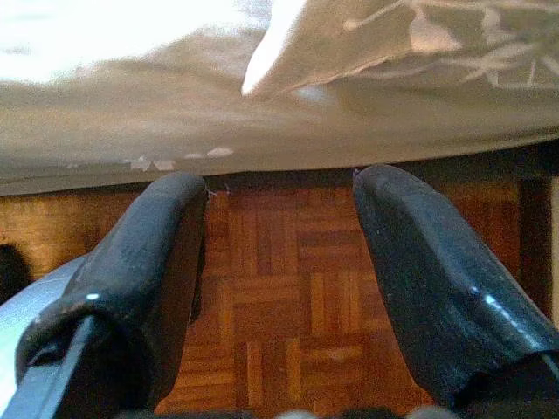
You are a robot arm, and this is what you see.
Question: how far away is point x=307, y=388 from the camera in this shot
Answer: 78.1 centimeters

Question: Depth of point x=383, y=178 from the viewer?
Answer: 8.3 centimeters

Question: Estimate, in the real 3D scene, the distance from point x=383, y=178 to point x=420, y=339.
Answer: 3.6 centimeters

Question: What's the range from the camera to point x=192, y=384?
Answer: 77.5 centimeters

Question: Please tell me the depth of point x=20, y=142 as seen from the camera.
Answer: 22.1 centimeters

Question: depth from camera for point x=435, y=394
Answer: 6.3 centimeters

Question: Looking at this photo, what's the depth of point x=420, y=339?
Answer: 6.6 centimeters

